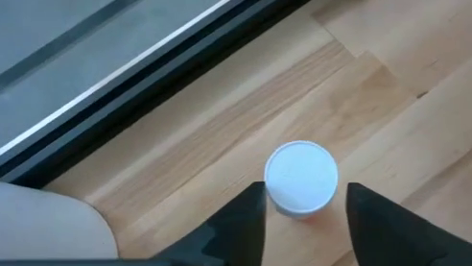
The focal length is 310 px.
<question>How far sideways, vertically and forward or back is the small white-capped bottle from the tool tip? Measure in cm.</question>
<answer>left 0.3 centimeters, up 1.3 centimeters, back 1.2 centimeters</answer>
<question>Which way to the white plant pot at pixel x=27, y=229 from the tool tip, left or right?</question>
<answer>left</answer>
